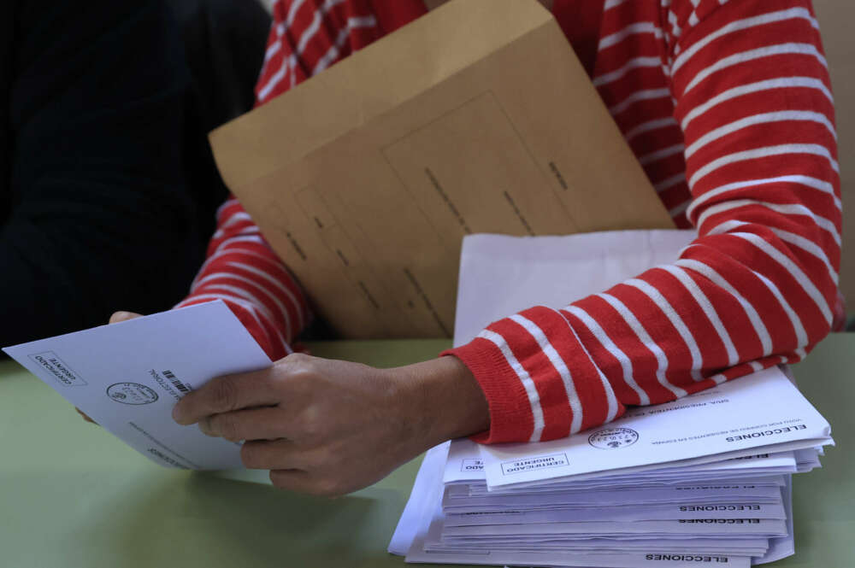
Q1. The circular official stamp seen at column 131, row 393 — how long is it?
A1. 3.1 cm

